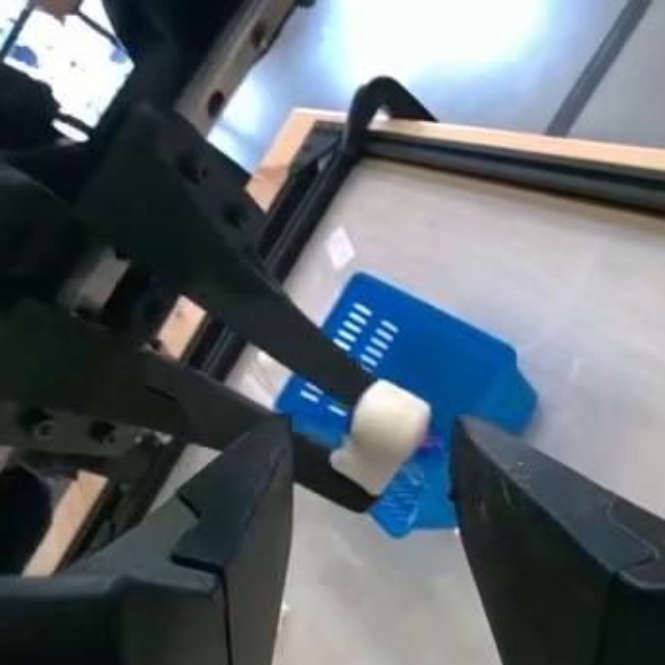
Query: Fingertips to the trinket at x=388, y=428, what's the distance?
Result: 0.004 metres.
